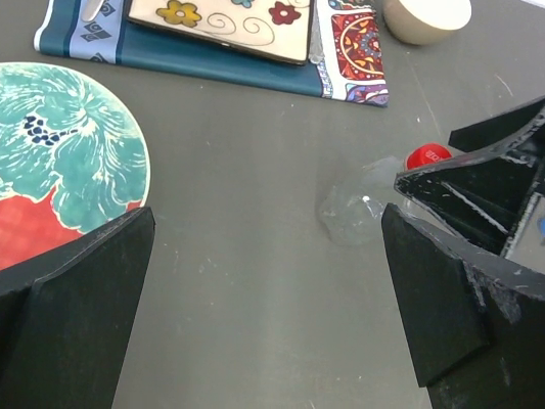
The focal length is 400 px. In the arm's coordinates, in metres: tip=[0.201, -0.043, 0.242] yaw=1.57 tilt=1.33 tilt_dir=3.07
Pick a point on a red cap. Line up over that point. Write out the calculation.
Red cap: at (433, 152)
Going straight down, the gripper lands at: (198, 295)
Gap right in the picture ~ 0.140 m
Gap up in the picture ~ 0.082 m
Picture right, in the arm's axes = (cos(yaw), sin(yaw)) = (cos(1.57), sin(1.57)) = (0.001, 1.000)
Picture up, in the arm's axes = (-sin(yaw), cos(yaw)) = (-1.000, 0.001)
Move = gap right * picture right + gap up * picture up = 0.140 * (0.001, 1.000) + 0.082 * (-1.000, 0.001) = (-0.082, 0.140) m
Goal = tip + move = (0.201, -0.043) + (-0.082, 0.140) = (0.119, 0.097) m
Distance to move = sqrt((-0.082)**2 + 0.140**2) = 0.162 m
Lined up already (within 0.02 m)? 0.162 >= 0.02, so no
